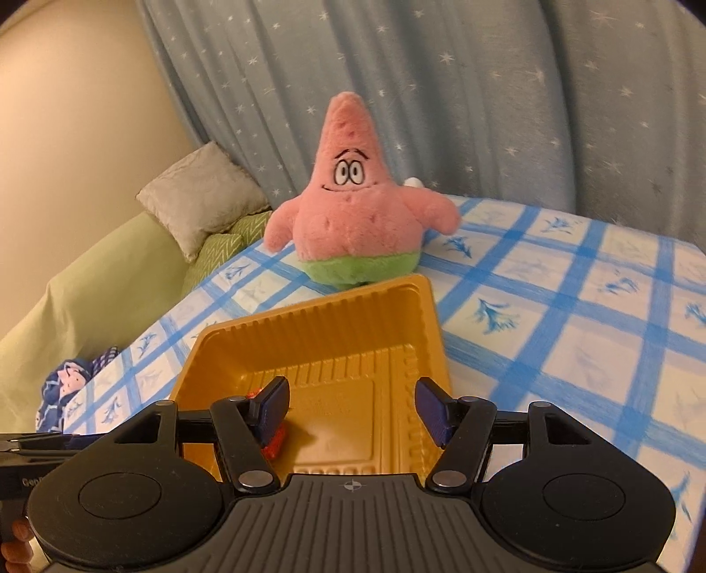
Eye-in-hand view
> I need to know which of the spot at [131, 171] and the spot at [480, 333] is farther from the camera.
The spot at [131, 171].
> Where along the depth axis is the spot at [377, 112], counting from the camera?
643mm.
> Compared with the spot at [245, 233], is the spot at [562, 158] farther from the camera?
No.
> How much distance separates the camera from the spot at [483, 169]?
594mm.
> What's the range from the camera to the spot at [315, 412]?
312mm.
> Q: distance between the spot at [245, 233] and the spot at [480, 333]?
995mm.
